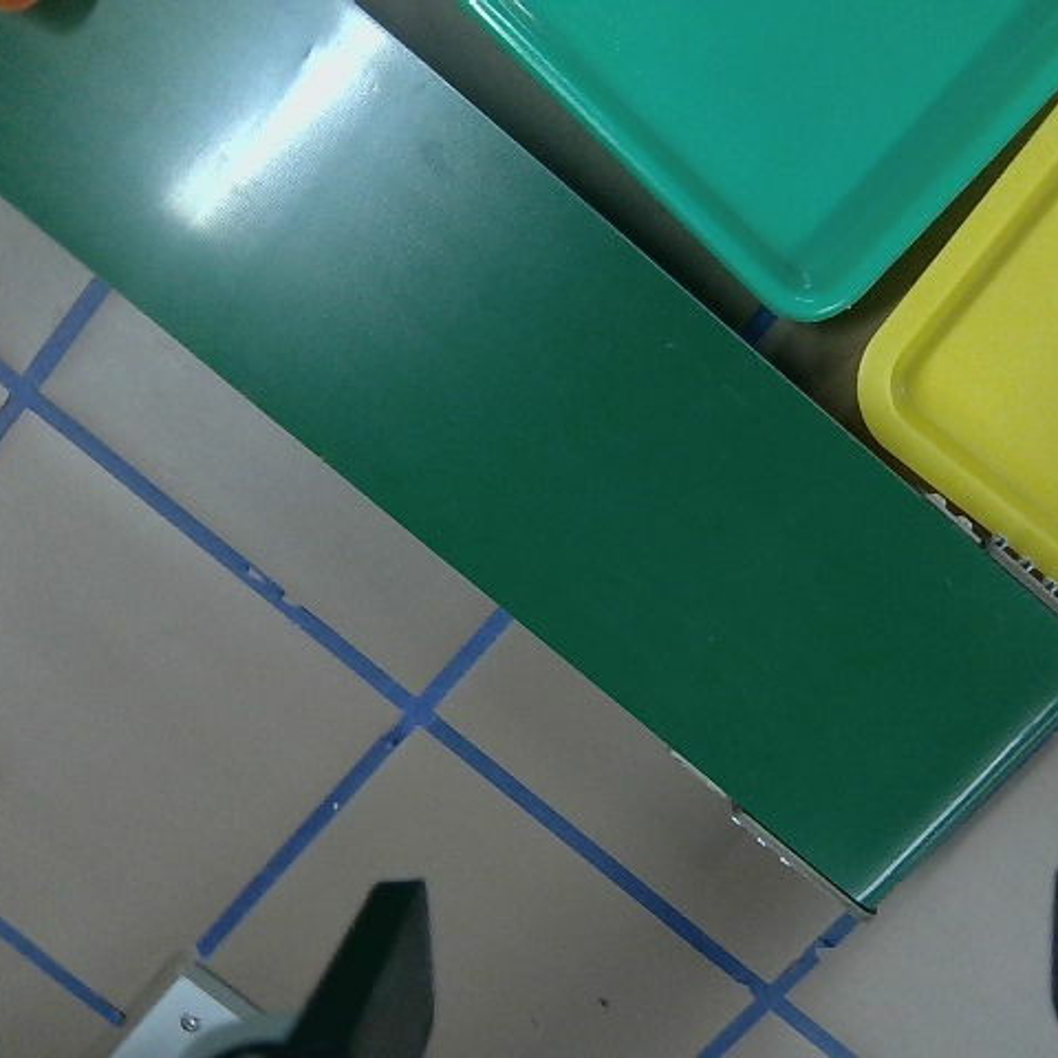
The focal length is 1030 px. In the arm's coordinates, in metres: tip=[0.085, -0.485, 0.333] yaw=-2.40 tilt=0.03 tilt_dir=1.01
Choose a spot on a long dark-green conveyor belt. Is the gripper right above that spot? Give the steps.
Long dark-green conveyor belt: at (261, 166)
Spot straight below the gripper: (707, 591)
Gap right in the picture ≈ -0.173 m
Gap up in the picture ≈ 0.176 m
Picture right, in the arm's axes = (cos(yaw), sin(yaw)) = (cos(-2.40), sin(-2.40)) = (-0.737, -0.675)
Picture up, in the arm's axes = (-sin(yaw), cos(yaw)) = (0.675, -0.737)
Move = gap right × picture right + gap up × picture up = -0.173 × (-0.737, -0.675) + 0.176 × (0.675, -0.737) = (0.246, -0.013) m
Target = tip + move = (0.085, -0.485) + (0.246, -0.013) = (0.331, -0.498) m
Length of the move = √(0.246² + (-0.013)²) = 0.246 m
Lined up (within 0.02 m)? 0.246 ≥ 0.02, so no
